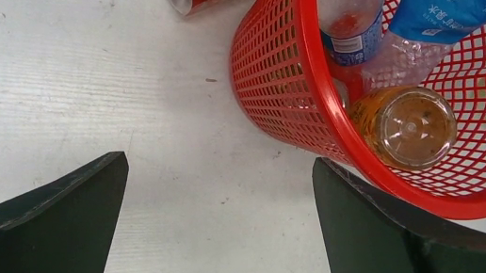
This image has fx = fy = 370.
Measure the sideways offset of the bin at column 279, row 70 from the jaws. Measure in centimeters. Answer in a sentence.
The TCP must translate sideways to align with the bin at column 279, row 70, by 3.7cm right.

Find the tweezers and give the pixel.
I can't spot any tweezers.

